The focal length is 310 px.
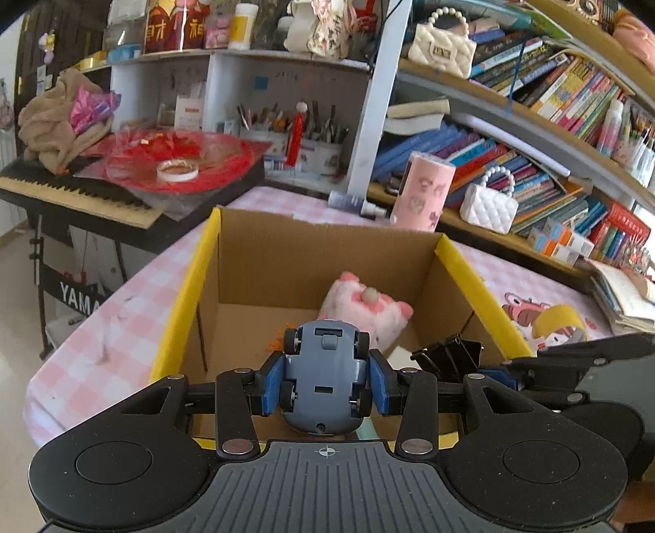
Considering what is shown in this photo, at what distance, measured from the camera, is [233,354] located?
0.283m

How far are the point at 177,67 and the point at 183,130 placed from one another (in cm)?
42.4

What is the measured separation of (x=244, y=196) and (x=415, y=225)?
1.116 feet

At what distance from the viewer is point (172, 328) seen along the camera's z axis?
0.147 metres

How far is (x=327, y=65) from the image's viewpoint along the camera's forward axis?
712 millimetres

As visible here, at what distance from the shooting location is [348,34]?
481 mm

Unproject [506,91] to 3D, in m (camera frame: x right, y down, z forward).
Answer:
(0.380, -0.410, 0.478)

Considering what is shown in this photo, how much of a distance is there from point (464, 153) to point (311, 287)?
0.508 m

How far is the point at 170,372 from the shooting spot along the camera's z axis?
0.137 m

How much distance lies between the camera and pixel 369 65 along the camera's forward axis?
18.25 inches

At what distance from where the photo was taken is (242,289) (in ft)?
1.056

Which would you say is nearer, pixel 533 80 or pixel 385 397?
pixel 385 397

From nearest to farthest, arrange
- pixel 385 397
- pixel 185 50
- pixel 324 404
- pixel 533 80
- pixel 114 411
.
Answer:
pixel 114 411 < pixel 385 397 < pixel 324 404 < pixel 533 80 < pixel 185 50

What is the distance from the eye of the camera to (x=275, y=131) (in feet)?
2.433

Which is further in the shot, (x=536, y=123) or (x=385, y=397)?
(x=536, y=123)

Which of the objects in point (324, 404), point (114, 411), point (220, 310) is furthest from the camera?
point (220, 310)

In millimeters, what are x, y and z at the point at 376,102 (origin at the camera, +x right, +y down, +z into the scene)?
(90, -344, 507)

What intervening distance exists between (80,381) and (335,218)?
494 mm

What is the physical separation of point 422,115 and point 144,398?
2.151 ft

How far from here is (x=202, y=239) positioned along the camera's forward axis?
8.61 inches

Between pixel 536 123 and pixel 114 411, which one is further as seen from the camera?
pixel 536 123

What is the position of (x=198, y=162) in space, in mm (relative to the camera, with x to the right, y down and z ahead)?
(-257, -239, 532)

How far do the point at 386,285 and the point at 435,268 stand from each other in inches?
2.29
